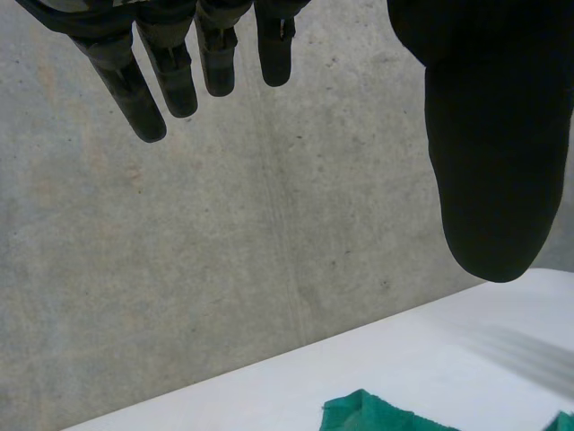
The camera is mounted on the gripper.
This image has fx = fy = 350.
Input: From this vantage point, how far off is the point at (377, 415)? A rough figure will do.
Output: 46cm
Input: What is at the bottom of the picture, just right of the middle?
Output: It is a piece of green fabric, only partly in view.
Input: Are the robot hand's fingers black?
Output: Yes, they are black.
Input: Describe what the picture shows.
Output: A black robotic hand reaches in from the top over a grey concrete-like surface, with a white surface and some green cloth along the bottom.
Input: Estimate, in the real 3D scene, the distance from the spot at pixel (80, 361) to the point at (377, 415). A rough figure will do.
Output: 50cm
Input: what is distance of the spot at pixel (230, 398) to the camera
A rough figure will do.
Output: 60cm
